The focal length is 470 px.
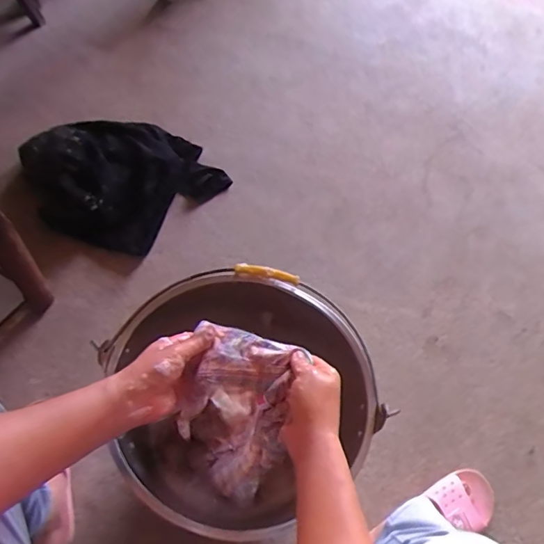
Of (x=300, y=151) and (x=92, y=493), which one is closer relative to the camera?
(x=92, y=493)

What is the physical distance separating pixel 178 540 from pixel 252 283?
16.70 inches

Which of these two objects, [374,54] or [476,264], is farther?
[374,54]

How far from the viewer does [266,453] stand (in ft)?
1.855

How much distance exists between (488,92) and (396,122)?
13.95 inches

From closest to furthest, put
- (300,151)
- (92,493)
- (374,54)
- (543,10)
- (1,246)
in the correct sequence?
(1,246), (92,493), (300,151), (374,54), (543,10)

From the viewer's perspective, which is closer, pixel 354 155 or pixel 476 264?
pixel 476 264

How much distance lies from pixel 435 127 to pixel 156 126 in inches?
29.75

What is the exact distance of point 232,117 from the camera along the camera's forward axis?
4.032ft

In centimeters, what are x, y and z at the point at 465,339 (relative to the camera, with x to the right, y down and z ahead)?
(39.8, 14.0, 96.9)

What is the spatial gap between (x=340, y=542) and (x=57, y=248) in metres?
0.800

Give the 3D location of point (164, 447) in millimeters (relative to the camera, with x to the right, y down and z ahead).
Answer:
(-158, 259, 693)

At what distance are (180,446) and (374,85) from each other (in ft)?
3.733

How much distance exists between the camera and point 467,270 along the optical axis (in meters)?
1.061

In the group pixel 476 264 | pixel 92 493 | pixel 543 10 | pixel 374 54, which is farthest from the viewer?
pixel 543 10

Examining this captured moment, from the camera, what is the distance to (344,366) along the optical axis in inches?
29.56

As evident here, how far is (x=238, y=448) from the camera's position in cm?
62.0

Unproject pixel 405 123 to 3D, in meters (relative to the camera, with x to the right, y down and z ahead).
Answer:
(0.373, -0.416, 1.318)

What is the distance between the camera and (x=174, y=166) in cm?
108.2

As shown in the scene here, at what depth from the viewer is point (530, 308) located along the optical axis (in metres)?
1.029

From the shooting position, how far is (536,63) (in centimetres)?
153.9

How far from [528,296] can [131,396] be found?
92.2cm

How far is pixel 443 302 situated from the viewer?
1008 mm
